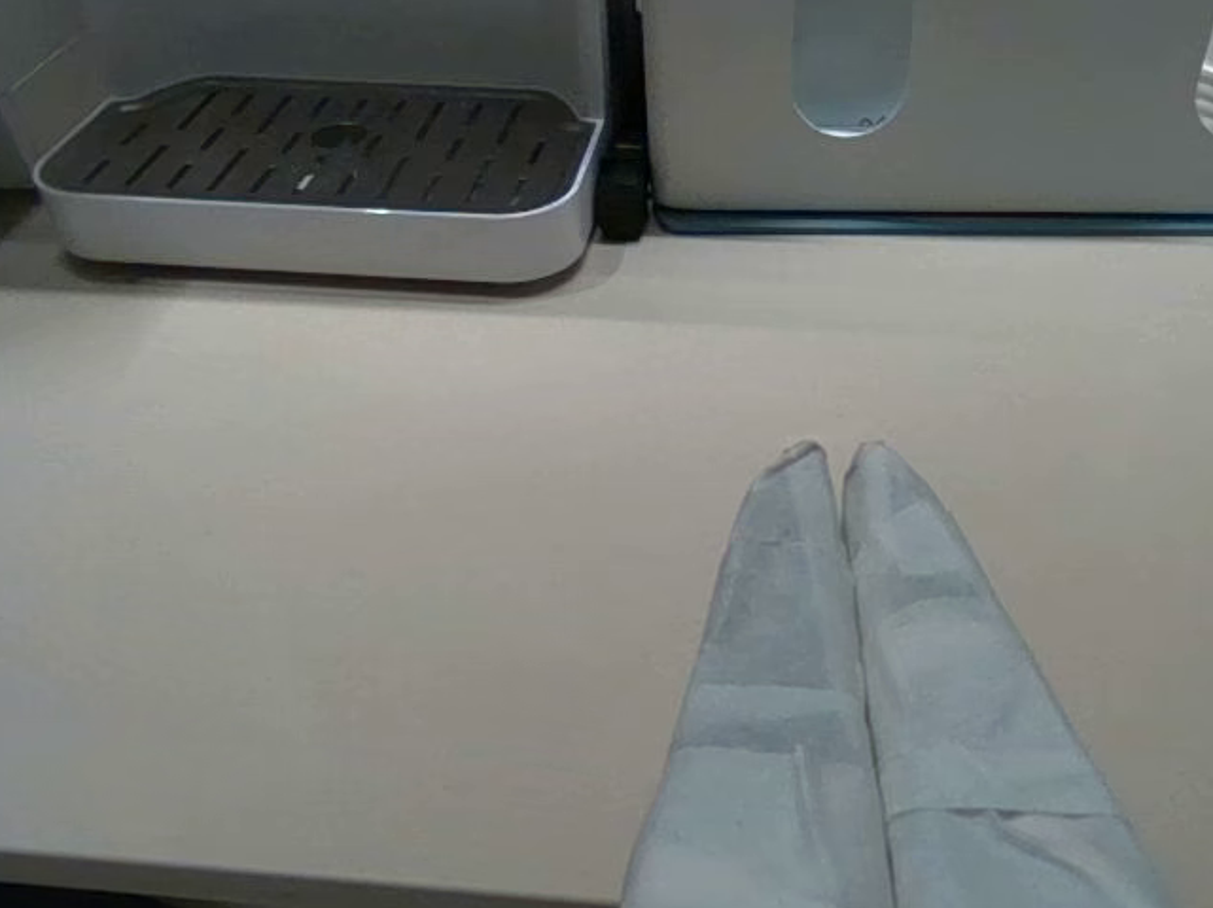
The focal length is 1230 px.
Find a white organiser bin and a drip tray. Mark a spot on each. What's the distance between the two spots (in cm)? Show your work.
White organiser bin: pixel (1045, 127), depth ~ 43.2 cm
Drip tray: pixel (347, 146), depth ~ 43.9 cm
Offset in the image plane ~ 24.9 cm
Depth offset = 43.9 - 43.2 = 0.7 cm
Total distance = sqrt(offset in the image plane**2 + depth offset**2) = sqrt(24.9**2 + 0.7**2) = 24.9 cm
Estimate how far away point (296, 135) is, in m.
0.445
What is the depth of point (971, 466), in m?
0.360
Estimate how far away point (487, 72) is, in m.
0.468
